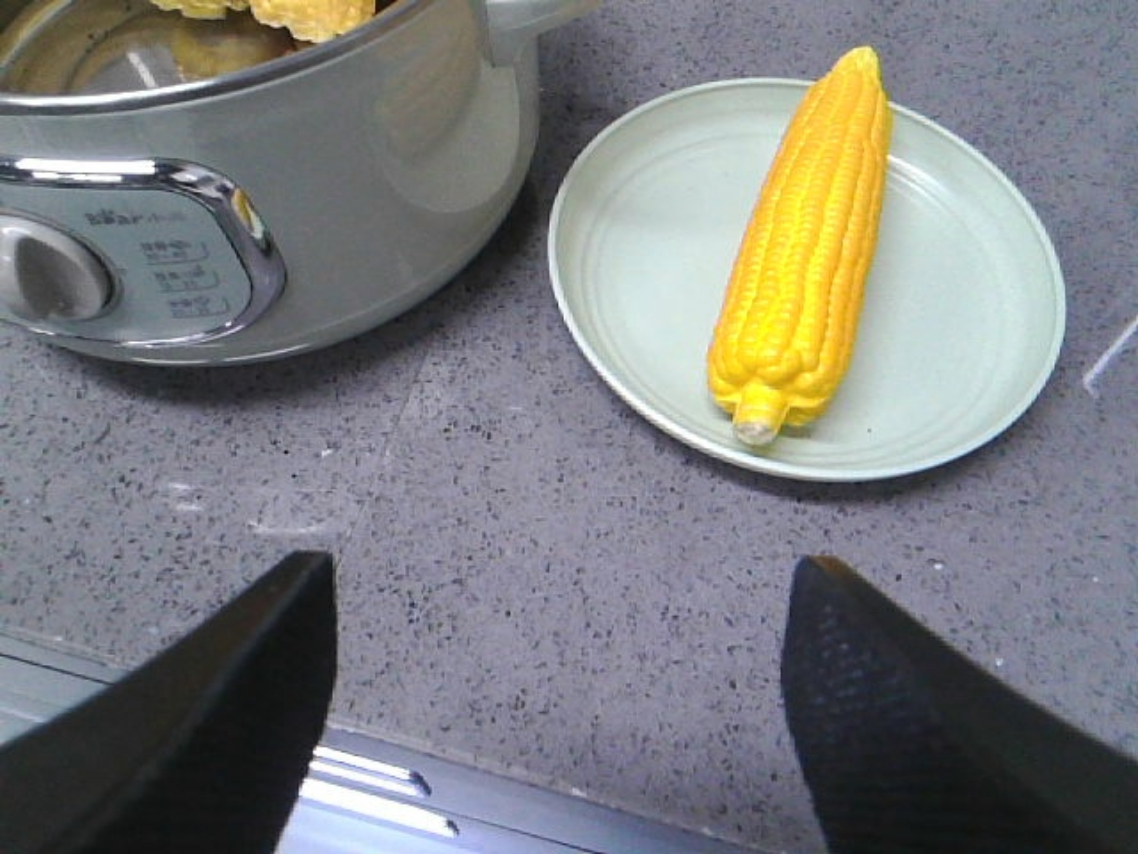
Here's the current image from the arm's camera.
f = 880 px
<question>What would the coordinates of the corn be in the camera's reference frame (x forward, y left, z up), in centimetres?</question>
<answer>(29.6, -7.0, 1.6)</answer>
